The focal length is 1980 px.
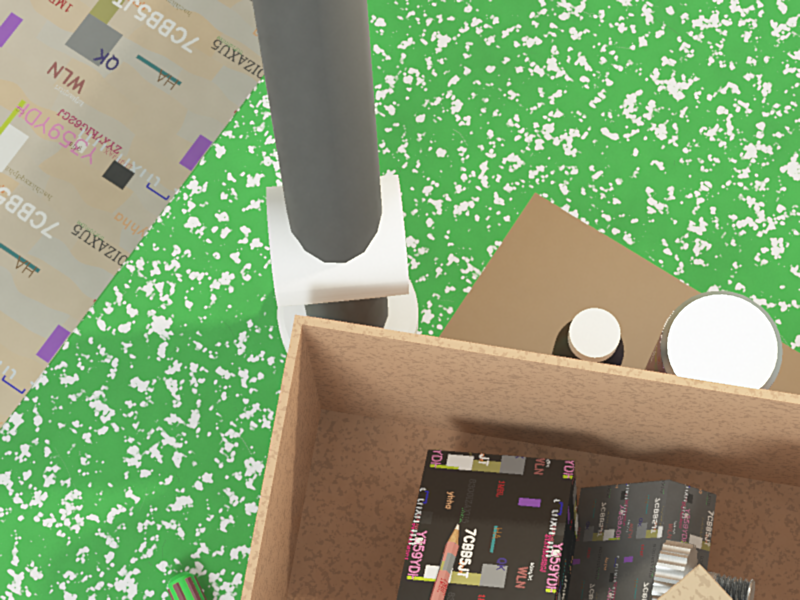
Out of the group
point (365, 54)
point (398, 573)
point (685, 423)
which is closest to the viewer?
point (365, 54)

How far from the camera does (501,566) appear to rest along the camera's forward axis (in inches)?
45.79

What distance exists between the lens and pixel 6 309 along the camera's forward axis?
78.72 inches

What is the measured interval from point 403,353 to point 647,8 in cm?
39.0

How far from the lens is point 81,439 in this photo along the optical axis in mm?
1303

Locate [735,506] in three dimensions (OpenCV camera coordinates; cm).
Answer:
(21.7, 13.4, 128.2)

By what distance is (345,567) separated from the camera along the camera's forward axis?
4.181ft

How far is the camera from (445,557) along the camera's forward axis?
116.3 cm

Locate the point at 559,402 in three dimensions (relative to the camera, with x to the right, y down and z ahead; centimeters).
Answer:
(9.4, 6.1, 117.0)

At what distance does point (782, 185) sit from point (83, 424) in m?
0.496

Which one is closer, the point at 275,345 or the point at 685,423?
the point at 685,423

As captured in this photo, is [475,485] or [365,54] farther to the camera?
[475,485]

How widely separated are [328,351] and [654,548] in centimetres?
23.1

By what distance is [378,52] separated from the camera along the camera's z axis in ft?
4.509

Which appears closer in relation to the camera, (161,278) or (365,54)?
(365,54)

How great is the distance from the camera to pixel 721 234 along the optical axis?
133.6cm

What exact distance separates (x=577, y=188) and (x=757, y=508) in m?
0.247

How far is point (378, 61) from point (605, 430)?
321 millimetres

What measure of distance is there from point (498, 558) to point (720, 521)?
187mm

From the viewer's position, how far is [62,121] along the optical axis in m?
2.053

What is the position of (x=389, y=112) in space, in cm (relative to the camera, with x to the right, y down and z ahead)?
(-0.7, -12.9, 136.2)

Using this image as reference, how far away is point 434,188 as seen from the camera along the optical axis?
1.347 m

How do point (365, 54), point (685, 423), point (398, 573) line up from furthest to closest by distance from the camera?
point (398, 573) > point (685, 423) > point (365, 54)
